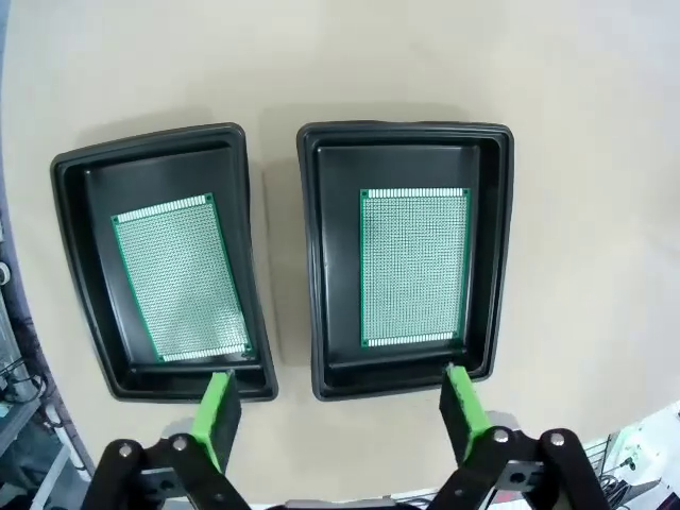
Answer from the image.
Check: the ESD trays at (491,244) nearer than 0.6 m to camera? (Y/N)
Y
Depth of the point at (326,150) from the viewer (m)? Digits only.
0.240
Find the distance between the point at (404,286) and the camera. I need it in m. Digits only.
0.279
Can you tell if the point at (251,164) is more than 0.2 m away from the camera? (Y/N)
Y
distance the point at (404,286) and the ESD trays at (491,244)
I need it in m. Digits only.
0.071
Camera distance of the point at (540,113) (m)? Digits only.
0.249
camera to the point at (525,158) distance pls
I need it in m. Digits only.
0.258
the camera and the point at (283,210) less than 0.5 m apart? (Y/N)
Y
